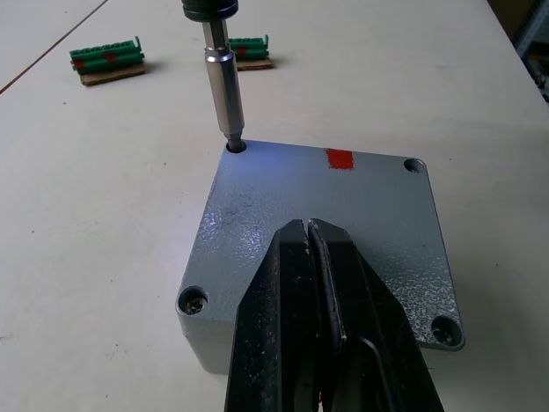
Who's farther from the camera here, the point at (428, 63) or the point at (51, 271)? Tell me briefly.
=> The point at (428, 63).
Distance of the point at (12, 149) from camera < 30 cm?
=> Yes
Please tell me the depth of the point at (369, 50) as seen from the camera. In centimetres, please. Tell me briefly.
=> Approximately 29.3 cm.
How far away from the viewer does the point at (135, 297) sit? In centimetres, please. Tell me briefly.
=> Approximately 14.8 cm.
